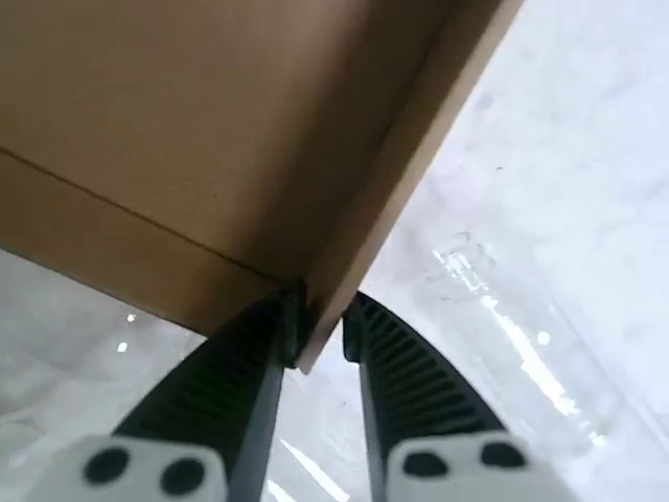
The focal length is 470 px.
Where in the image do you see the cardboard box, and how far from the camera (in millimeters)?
[156,126], 142 millimeters

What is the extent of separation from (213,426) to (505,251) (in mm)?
112

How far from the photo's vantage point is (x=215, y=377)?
9.7cm

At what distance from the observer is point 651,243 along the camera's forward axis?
0.530 feet

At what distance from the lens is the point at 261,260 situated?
0.500 feet

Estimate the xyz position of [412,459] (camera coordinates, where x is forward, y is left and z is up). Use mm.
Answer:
(77, -11, -34)

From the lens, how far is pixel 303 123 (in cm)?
14.3

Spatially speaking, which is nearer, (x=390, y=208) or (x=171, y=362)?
(x=390, y=208)

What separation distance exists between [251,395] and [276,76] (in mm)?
92

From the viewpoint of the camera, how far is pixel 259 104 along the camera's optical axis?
5.56 inches

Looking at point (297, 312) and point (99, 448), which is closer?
point (99, 448)

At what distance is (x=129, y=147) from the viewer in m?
0.143

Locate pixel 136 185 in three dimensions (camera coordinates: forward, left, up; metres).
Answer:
(0.145, 0.064, 0.020)

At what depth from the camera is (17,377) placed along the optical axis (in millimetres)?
163

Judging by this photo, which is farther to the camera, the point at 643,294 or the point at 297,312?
the point at 643,294

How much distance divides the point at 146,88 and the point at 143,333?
8.0 cm

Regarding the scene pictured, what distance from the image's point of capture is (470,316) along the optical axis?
6.46 inches

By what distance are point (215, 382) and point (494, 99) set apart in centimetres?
11.8
